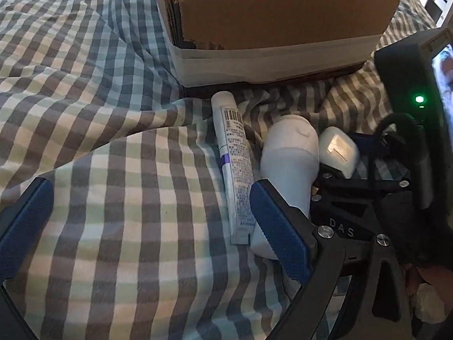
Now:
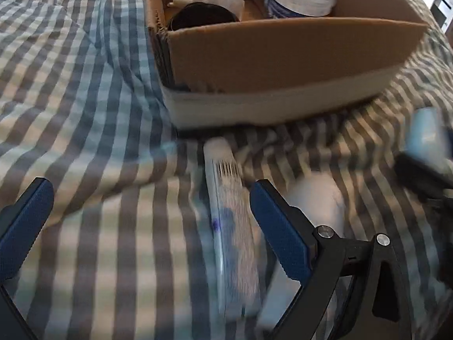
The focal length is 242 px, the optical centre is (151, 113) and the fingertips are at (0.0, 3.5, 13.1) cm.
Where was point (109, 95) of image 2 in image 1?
[125, 63]
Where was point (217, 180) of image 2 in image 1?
[226, 123]
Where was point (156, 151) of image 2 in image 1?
[167, 105]
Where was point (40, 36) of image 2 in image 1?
[60, 17]
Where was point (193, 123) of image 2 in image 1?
[197, 81]
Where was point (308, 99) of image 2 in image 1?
[294, 61]
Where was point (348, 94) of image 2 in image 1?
[332, 60]
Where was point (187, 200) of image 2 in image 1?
[195, 144]
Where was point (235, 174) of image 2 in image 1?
[239, 120]
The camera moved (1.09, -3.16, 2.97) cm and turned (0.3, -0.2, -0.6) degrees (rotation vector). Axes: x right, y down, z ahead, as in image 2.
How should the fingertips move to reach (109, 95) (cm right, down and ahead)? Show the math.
Match in image 1: (125, 63)
Lens distortion: small
Corrected for the turn = (125, 63) rotated by (-0.3, 0.2, 0.6) degrees = (126, 64)
Disparity in y = 64 - 95 = -31 px
Pixels from centre = 64 - 113 = -49 px
Depth = (focal length * move down - pixels from centre * move ahead) / disparity = (242 * (-3.16) - (-49) * 2.97) / (-31) = (-764.72 - (-145.53)) / (-31) = -619.19 / (-31) = 20.0 cm
Right of the camera = (x - centre x) * depth / focal length = (109 - 151) * 20.0 / 242 = -3.5 cm
Down from the camera = (y - centre y) * depth / focal length = (95 - 113) * 20.0 / 242 = -1.5 cm
Offset = (right, down, depth) - fingertips = (-3.5, -1.5, 20.0) - (0.0, 3.5, 13.1) = (-3.5, -5.0, 6.9) cm
Between the fingers? no
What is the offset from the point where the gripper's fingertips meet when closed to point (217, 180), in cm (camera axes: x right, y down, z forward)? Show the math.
Match in image 1: (226, 123)
Lens distortion: small
Corrected for the turn = (226, 123) rotated by (-0.3, 0.2, 0.6) degrees = (227, 125)
Disparity in y = 125 - 180 = -55 px
Pixels from centre = 125 - 113 = 12 px
Depth = (focal length * move down - pixels from centre * move ahead) / disparity = (242 * (-3.16) - 12 * 2.97) / (-55) = (-764.72 - 35.64) / (-55) = -800.36 / (-55) = 14.6 cm
Right of the camera ~ 4.3 cm
Down from the camera ~ 4.3 cm
Offset = (right, down, depth) - fingertips = (4.3, 4.3, 14.6) - (0.0, 3.5, 13.1) = (4.3, 0.8, 1.5) cm
Between the fingers? maybe
